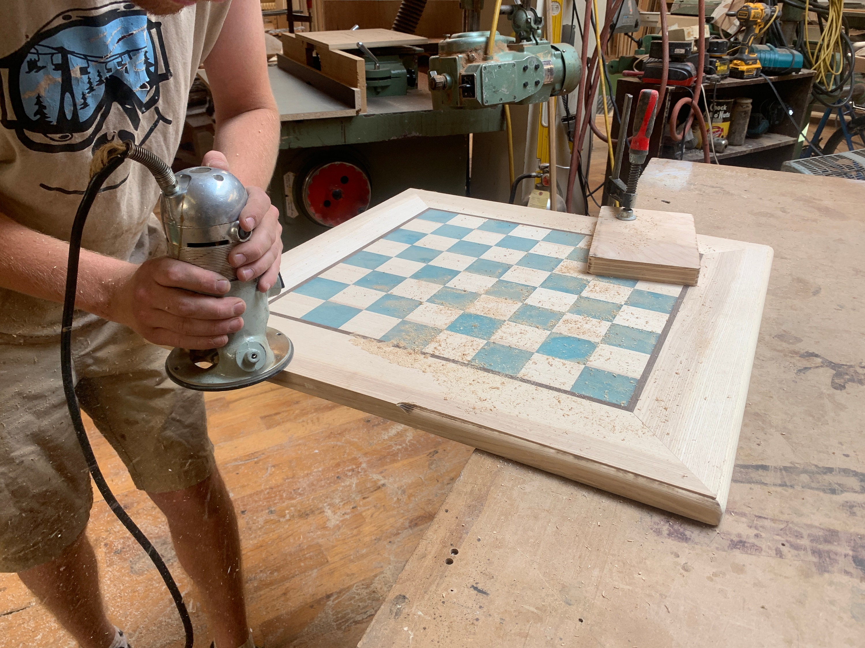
Measured from the camera, the surface at 60,158 sits behind the surface at 827,503 by 0.174 metres.
Measured from the camera, the surface at 777,311 sits behind the handheld wood router at 209,249 by 0.345 metres.
Going straight from the handheld wood router at 209,249 to the surface at 810,477 covers 0.745 metres.
The photo places the surface at 810,477 at a depth of 0.896 metres.
distance from the surface at 777,311 to the surface at 827,503 is roughly 0.445 metres
